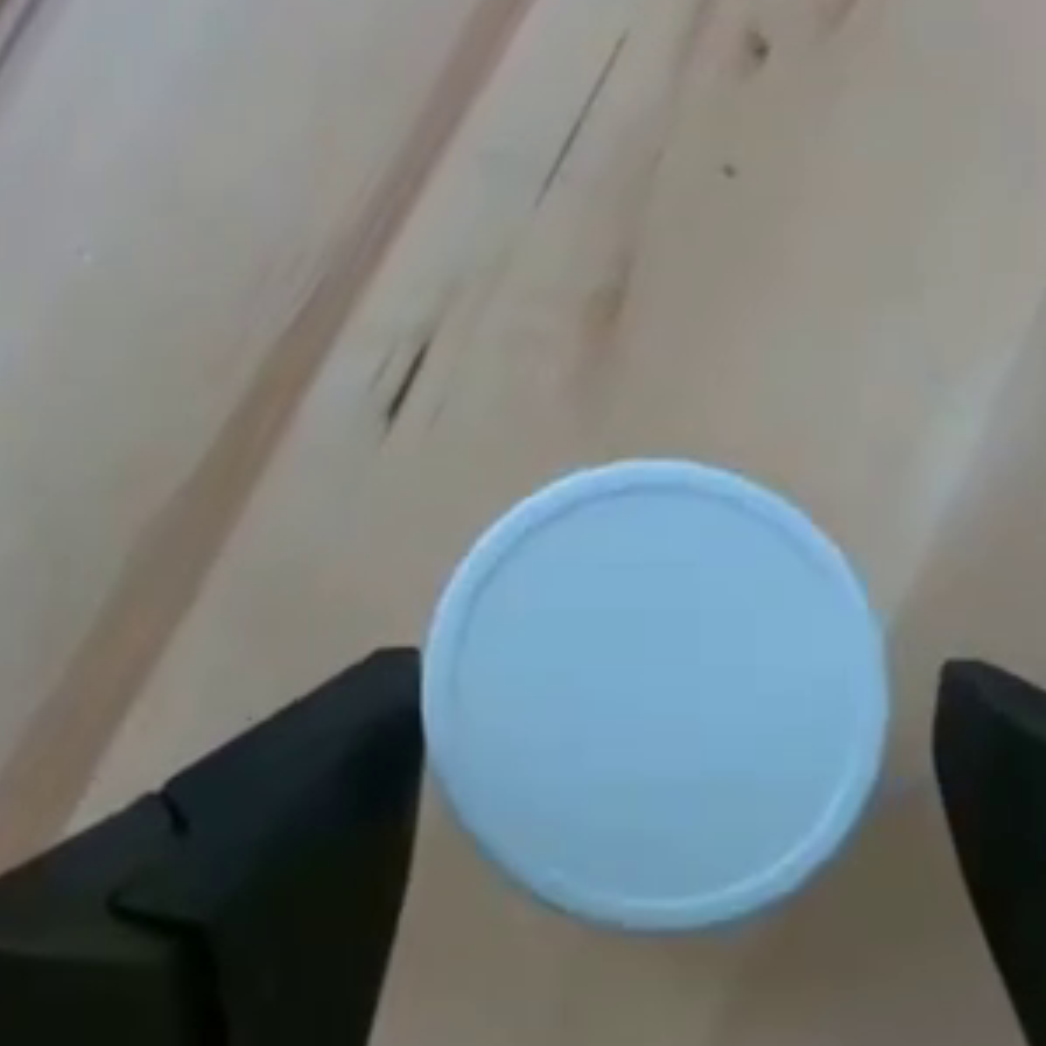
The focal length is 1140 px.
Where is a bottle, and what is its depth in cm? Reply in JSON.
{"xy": [659, 694], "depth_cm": 8.2}
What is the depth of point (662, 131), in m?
0.17
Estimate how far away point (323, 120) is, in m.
0.17
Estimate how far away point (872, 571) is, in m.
0.16
